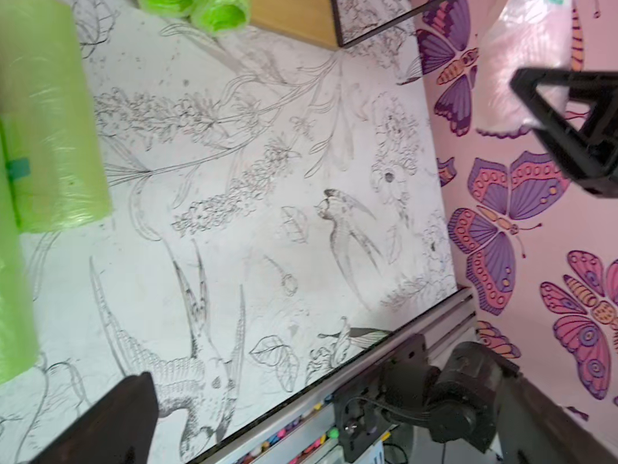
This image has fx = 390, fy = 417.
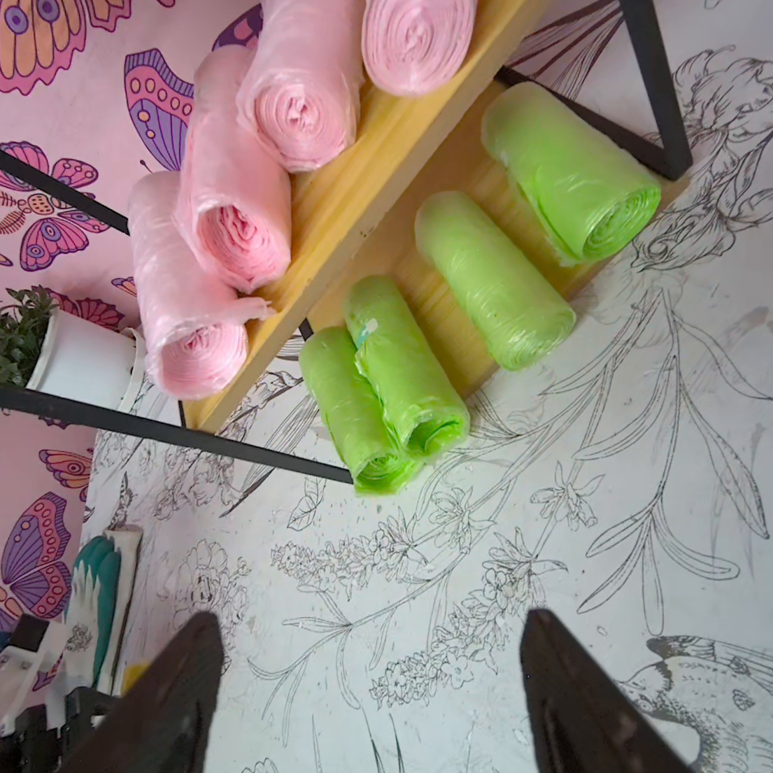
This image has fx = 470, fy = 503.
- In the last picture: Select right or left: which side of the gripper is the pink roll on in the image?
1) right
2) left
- 2
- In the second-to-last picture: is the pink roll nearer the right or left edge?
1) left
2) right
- 2
